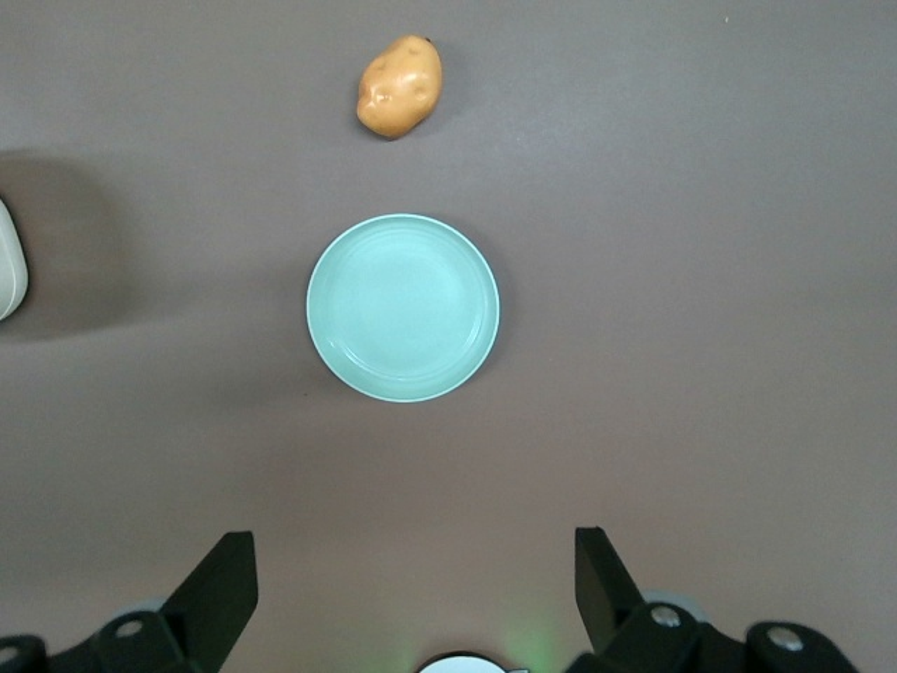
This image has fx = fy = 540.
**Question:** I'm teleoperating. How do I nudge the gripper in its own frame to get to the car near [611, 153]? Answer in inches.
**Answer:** The camera can't see the car from here.

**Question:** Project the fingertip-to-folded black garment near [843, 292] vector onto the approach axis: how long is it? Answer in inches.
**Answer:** This image doesn't seem to have a folded black garment in it.

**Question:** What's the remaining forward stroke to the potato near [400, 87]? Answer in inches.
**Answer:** 13.9 in

